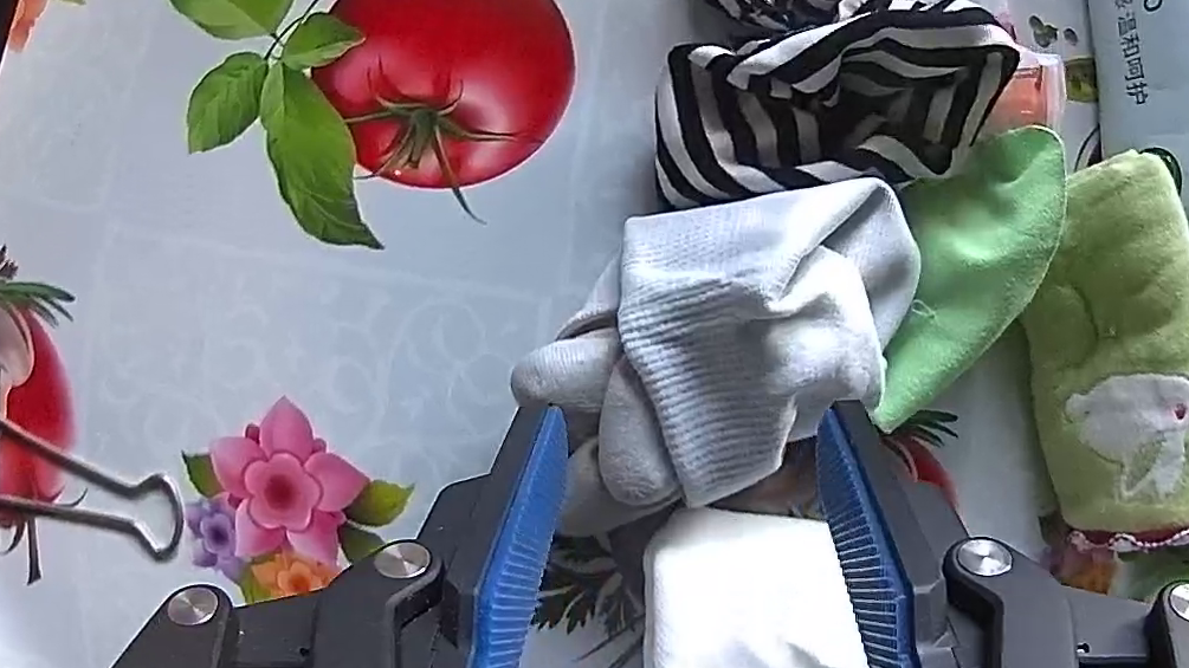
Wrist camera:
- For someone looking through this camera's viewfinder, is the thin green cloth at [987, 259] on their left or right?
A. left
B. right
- B.
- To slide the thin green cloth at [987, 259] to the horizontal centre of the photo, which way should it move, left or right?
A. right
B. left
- B.
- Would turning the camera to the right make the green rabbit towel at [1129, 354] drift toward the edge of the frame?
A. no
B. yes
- A.
